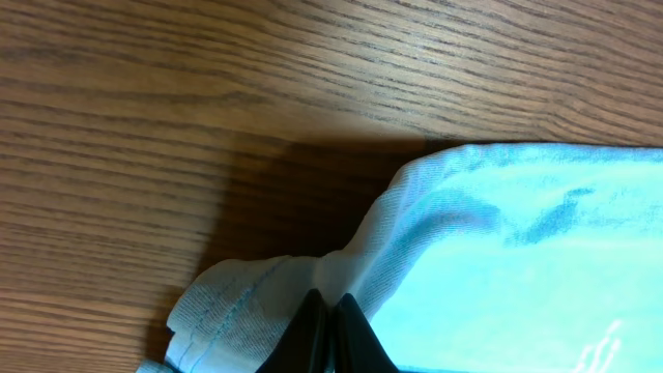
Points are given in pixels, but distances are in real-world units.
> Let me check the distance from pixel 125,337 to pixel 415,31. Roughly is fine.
8 in
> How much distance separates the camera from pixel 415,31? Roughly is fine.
5 in
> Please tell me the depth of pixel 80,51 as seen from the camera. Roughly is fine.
5 in
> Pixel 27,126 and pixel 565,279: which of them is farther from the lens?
pixel 565,279
